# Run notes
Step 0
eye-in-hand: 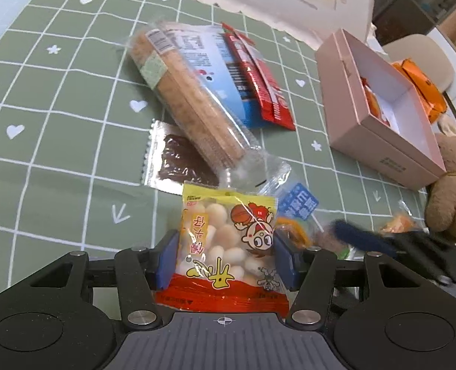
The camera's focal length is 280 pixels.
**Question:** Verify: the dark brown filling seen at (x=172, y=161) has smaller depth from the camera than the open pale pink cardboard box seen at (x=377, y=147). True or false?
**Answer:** true

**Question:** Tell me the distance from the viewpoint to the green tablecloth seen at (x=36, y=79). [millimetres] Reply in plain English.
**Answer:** About 189 millimeters.

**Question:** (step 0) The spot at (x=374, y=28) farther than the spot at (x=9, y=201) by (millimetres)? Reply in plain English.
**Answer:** Around 536 millimeters deeper.

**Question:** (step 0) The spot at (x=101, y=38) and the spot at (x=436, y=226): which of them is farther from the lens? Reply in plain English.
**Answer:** The spot at (x=436, y=226) is the more distant one.

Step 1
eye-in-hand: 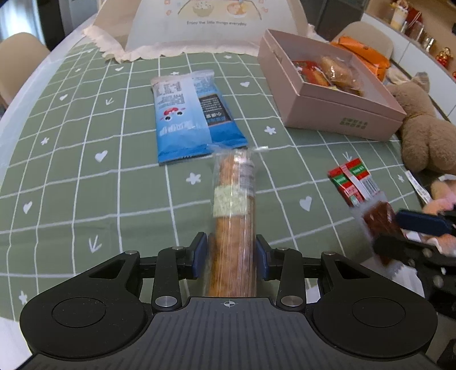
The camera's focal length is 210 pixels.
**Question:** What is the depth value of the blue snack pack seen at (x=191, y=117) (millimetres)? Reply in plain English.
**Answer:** 222 millimeters, roughly.

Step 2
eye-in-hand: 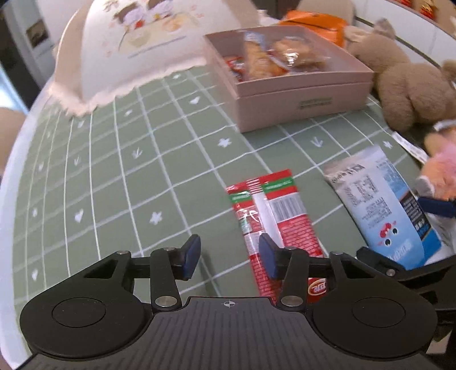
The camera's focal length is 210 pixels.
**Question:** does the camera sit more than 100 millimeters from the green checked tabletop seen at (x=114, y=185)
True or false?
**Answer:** true

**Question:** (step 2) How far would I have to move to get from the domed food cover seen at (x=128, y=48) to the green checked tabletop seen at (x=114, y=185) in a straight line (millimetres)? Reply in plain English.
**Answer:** Estimated: 291 millimeters.

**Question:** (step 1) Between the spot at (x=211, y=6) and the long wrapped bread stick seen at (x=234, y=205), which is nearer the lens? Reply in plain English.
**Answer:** The long wrapped bread stick seen at (x=234, y=205), by the look of it.

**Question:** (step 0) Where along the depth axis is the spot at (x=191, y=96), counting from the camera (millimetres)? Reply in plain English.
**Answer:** Around 211 millimeters.

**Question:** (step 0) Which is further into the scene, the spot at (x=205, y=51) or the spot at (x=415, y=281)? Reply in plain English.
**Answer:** It's the spot at (x=205, y=51).

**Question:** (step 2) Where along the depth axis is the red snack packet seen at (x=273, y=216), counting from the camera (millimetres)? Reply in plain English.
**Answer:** 182 millimeters from the camera.

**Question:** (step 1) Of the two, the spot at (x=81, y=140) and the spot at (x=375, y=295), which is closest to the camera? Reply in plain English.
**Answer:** The spot at (x=375, y=295) is closer.

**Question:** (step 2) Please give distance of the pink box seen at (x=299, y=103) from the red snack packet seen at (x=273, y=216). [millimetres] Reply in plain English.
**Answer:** The distance is about 140 millimeters.

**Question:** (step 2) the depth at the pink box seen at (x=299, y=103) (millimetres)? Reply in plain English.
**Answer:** The depth is 227 millimeters.

